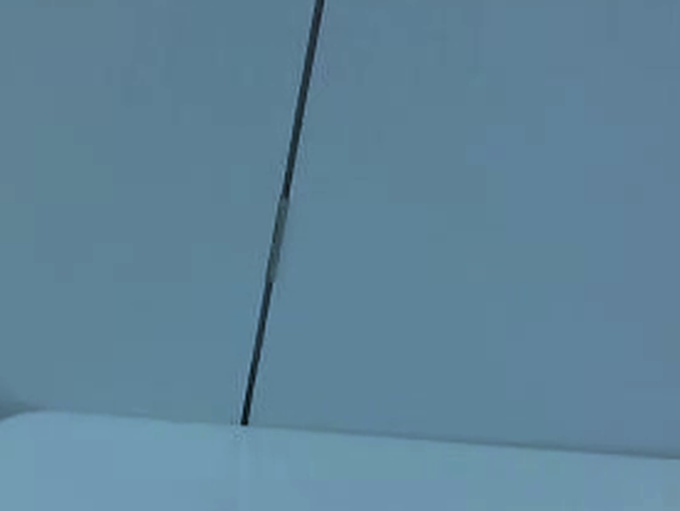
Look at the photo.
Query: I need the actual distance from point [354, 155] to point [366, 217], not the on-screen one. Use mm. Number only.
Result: 36
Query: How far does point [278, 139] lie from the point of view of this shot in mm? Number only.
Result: 663
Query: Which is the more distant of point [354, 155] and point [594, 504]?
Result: point [594, 504]
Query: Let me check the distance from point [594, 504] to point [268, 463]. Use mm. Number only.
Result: 170
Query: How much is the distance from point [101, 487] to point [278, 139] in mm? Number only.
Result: 199
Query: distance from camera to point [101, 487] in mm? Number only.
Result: 727
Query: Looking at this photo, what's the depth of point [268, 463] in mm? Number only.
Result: 763
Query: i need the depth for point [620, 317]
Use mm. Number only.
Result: 754
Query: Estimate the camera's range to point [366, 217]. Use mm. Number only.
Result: 696
